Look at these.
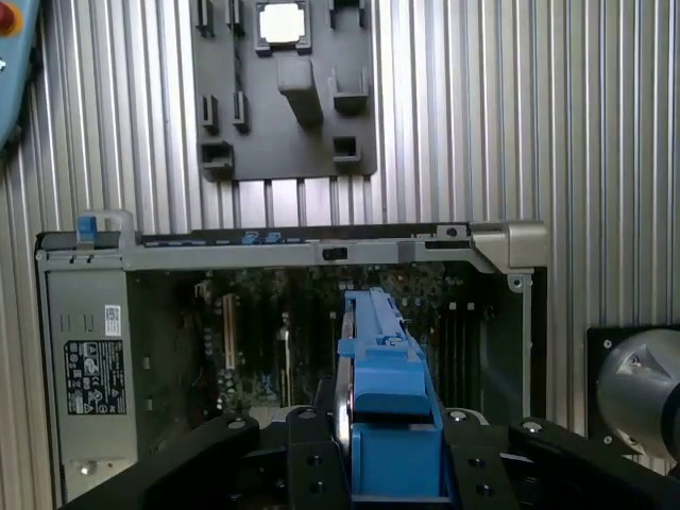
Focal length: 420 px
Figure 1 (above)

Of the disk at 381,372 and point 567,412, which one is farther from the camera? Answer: point 567,412
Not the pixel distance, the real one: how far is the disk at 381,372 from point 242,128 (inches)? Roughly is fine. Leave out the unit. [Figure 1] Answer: 17
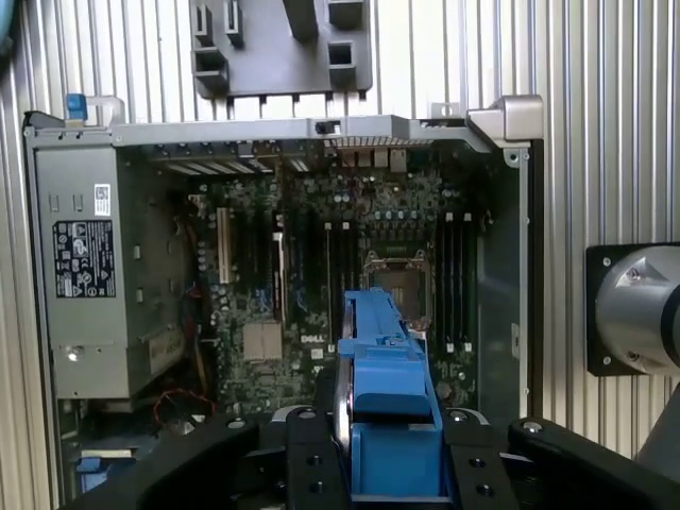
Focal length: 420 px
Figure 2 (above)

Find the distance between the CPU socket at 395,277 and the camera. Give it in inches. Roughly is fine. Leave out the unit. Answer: 19
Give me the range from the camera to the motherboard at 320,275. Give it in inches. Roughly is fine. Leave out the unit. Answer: 19
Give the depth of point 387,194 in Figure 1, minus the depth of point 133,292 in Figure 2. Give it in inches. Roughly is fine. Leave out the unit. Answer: 6
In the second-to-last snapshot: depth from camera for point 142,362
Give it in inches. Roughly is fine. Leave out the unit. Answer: 15
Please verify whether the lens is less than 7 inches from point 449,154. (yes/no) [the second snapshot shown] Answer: No.
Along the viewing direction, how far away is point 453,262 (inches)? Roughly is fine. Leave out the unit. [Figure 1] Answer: 19
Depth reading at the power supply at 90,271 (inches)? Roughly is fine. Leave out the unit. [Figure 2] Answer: 14
